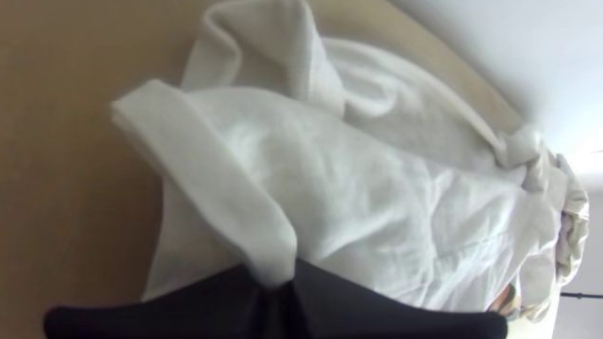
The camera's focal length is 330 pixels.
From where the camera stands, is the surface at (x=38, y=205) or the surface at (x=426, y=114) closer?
The surface at (x=38, y=205)
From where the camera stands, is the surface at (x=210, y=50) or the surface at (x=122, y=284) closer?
The surface at (x=122, y=284)
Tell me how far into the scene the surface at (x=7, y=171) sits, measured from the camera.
101 millimeters
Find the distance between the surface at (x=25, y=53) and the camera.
107 millimeters
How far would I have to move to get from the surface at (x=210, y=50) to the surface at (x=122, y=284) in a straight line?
124 millimeters
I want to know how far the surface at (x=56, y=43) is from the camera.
117 millimeters
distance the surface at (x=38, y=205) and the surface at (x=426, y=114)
272 millimeters
